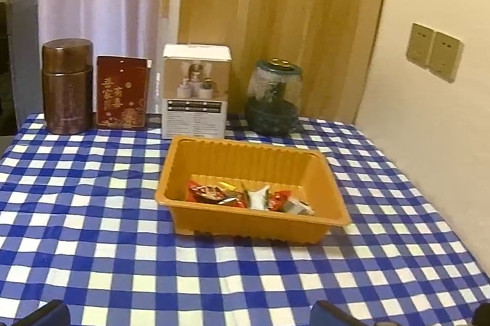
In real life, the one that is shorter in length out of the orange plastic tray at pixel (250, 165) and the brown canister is the brown canister.
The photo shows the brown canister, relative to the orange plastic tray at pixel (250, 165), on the left.
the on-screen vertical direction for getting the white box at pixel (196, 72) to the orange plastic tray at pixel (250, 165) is down
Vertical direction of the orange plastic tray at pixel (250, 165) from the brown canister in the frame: down
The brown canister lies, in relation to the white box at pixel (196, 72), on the left side of it in the image.
